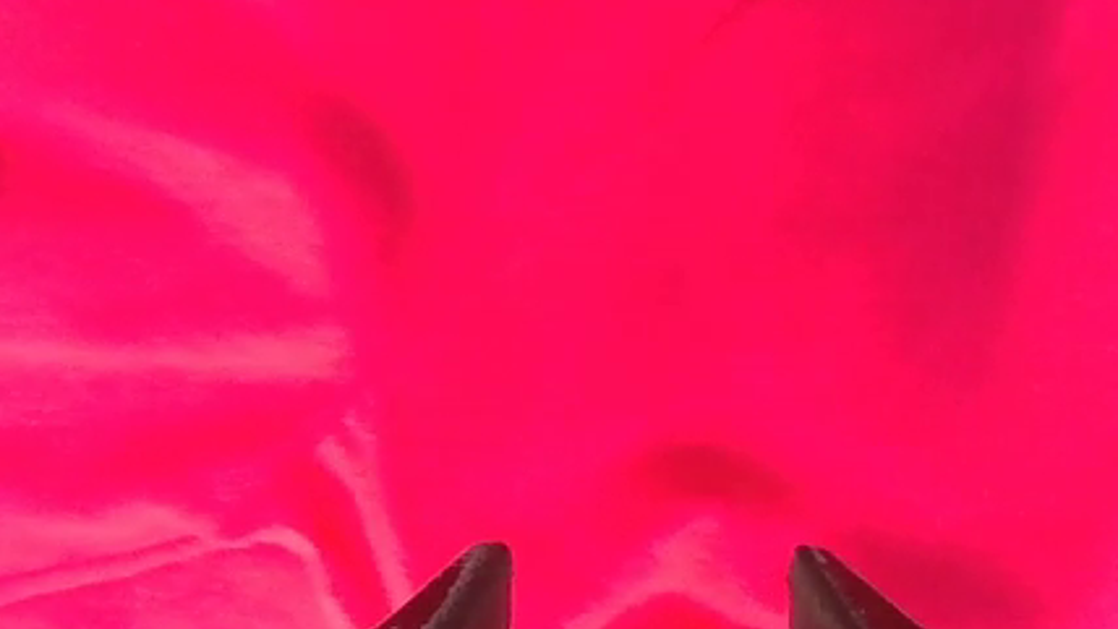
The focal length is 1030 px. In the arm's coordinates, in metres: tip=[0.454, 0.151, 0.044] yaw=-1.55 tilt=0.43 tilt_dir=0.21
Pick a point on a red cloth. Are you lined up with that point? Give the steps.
Red cloth: pixel (338, 191)
Spot straight below the gripper: (663, 474)
Offset right in the picture ≈ -0.049 m
Offset up in the picture ≈ 0.049 m
Picture right, in the arm's axes = (cos(yaw), sin(yaw)) = (cos(-1.55), sin(-1.55)) = (0.021, -1.000)
Picture up, in the arm's axes = (-sin(yaw), cos(yaw)) = (1.000, 0.021)
Move = offset right × picture right + offset up × picture up = -0.049 × (0.021, -1.000) + 0.049 × (1.000, 0.021) = (0.048, 0.050) m
Goal = tip + move = (0.454, 0.151) + (0.048, 0.050) = (0.502, 0.201) m
Length of the move = √(0.048² + 0.050²) = 0.069 m
Lined up (within 0.02 m)? 0.069 ≥ 0.02, so no
